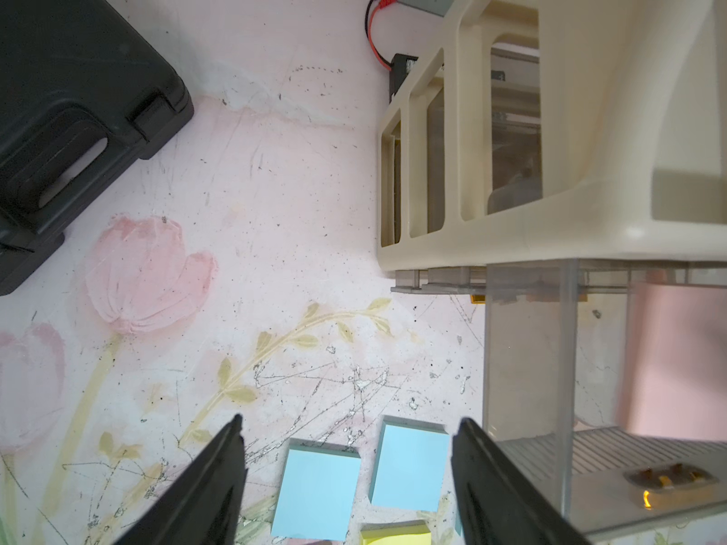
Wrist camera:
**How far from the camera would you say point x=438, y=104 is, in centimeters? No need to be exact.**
Around 25 cm.

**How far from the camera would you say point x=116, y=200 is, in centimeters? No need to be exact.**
Around 28 cm.

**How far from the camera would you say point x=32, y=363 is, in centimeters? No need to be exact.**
Around 26 cm.

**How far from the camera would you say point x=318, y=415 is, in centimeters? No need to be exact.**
Around 32 cm.

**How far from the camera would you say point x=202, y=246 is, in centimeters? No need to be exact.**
Around 30 cm.

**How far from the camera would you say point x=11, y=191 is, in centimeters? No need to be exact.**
Around 22 cm.

